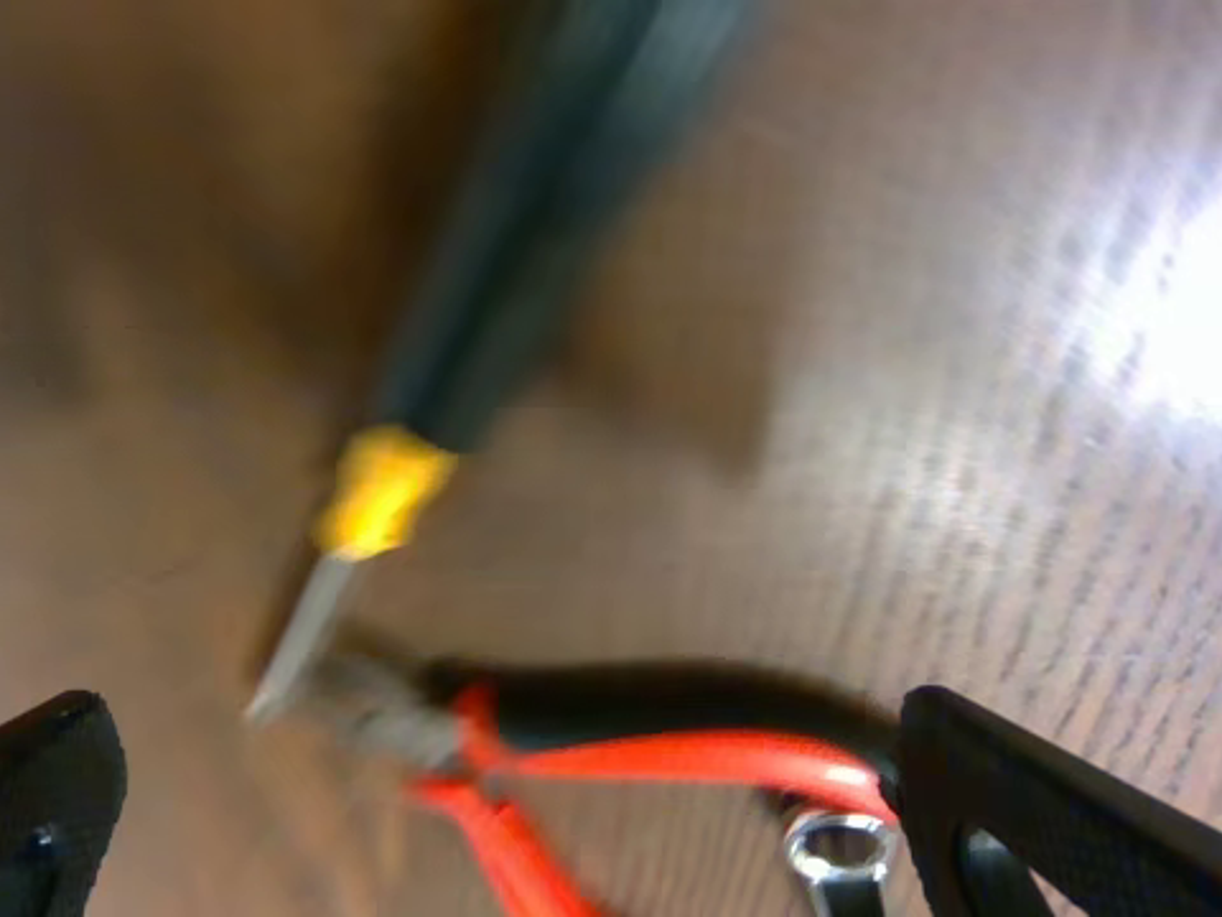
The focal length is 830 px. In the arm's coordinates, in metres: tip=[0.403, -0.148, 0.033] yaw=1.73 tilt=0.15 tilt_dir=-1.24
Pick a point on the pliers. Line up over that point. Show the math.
Pliers: pixel (655, 722)
Where the gripper would land: (533, 551)
Offset right in the image ≈ 0.023 m
Offset up in the image ≈ -0.030 m
Image right, in the arm's axes = (cos(yaw), sin(yaw)) = (cos(1.73), sin(1.73)) = (-0.159, 0.987)
Image up, in the arm's axes = (-sin(yaw), cos(yaw)) = (-0.987, -0.159)
Move = offset right × image right + offset up × image up = 0.023 × (-0.159, 0.987) + (-0.030) × (-0.987, -0.159) = (0.026, 0.027) m
New position = tip + move = (0.403, -0.148) + (0.026, 0.027) = (0.429, -0.121) m
Distance to move = √(0.026² + 0.027²) = 0.037 m
Already lined up (within 0.02 m)? 0.037 ≥ 0.02, so no
